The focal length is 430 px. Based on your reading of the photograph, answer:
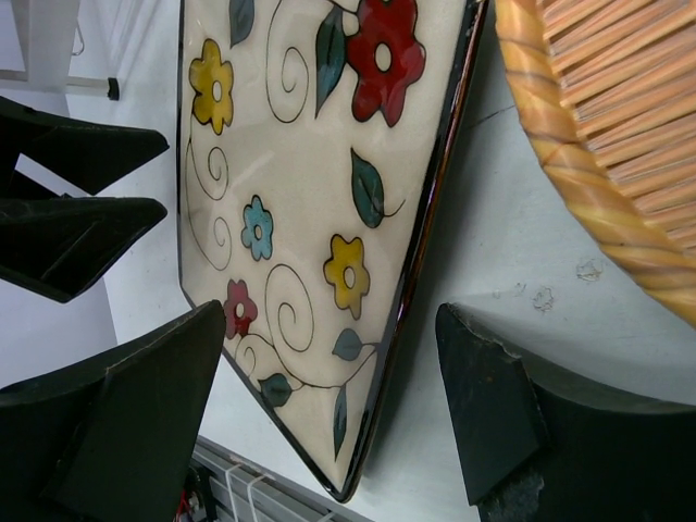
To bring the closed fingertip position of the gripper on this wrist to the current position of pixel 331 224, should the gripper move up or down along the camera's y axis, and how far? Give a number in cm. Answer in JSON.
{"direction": "up", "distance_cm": 3.4}

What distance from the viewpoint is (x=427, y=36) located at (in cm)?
11.9

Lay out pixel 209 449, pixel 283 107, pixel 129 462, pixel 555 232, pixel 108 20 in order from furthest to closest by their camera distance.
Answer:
1. pixel 108 20
2. pixel 209 449
3. pixel 283 107
4. pixel 555 232
5. pixel 129 462

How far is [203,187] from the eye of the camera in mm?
274

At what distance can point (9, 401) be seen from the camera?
0.203 feet

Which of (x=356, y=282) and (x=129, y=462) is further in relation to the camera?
(x=356, y=282)

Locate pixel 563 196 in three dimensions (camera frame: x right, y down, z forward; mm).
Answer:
(46, -15, 91)

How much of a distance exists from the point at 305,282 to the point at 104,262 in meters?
0.14

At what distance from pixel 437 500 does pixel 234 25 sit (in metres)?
0.23

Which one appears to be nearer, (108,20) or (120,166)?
(120,166)

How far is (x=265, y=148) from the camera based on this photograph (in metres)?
0.21

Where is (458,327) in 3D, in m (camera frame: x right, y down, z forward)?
(0.032, 0.018, 0.126)

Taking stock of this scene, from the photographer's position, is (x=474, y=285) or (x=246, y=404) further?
(x=246, y=404)

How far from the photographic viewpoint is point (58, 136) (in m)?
0.28

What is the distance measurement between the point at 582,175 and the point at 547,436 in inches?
2.06

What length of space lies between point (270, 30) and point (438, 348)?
151 millimetres

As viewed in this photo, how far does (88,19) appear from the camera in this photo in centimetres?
49.6

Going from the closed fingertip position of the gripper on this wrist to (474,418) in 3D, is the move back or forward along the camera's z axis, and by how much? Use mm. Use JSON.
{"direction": "back", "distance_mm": 40}

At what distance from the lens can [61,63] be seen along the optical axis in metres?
0.38

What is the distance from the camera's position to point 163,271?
1.391ft

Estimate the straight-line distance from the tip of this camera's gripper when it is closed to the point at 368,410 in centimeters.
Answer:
4.3

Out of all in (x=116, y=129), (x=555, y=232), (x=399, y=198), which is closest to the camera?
(x=555, y=232)

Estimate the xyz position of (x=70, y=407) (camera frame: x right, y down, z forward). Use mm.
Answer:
(-44, 22, 67)

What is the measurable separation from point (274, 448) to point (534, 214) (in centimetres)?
23.7

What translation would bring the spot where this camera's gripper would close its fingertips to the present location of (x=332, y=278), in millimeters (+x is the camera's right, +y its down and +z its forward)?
(-1, -12, 34)

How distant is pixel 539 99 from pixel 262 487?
32.0cm

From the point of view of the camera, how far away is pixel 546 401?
0.234 ft
